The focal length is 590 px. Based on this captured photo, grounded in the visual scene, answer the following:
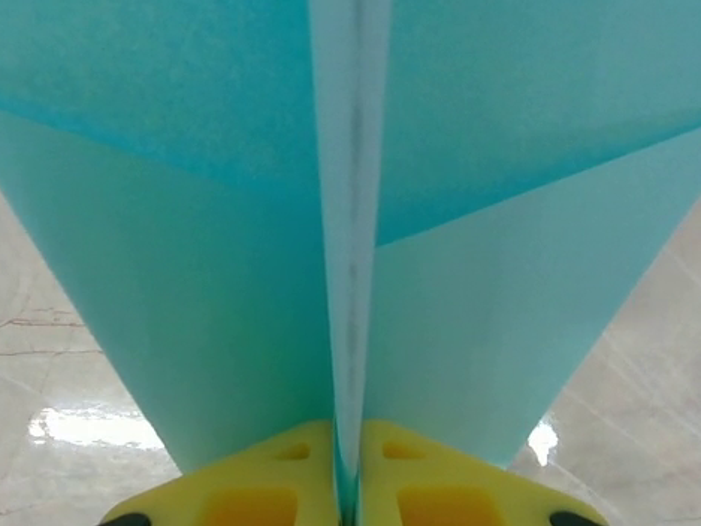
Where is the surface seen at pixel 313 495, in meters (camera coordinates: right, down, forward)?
(-0.004, 0.027, 0.069)

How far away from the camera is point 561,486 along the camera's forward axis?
0.397 feet

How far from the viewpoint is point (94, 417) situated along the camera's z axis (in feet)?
0.38

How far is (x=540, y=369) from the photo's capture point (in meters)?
0.10

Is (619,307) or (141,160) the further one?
(619,307)

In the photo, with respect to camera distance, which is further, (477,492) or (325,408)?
(325,408)

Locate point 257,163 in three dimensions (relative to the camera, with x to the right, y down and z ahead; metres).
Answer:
(-0.013, -0.014, 0.082)

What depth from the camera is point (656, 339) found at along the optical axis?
0.11m

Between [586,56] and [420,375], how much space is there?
0.06 m

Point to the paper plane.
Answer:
(166, 168)

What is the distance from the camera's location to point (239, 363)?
0.308ft

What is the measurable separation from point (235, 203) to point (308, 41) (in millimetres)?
25

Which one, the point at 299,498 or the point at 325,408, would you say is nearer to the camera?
the point at 299,498

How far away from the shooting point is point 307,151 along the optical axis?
0.08 m

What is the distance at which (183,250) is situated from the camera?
8.6cm

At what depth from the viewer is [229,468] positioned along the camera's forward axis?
75mm
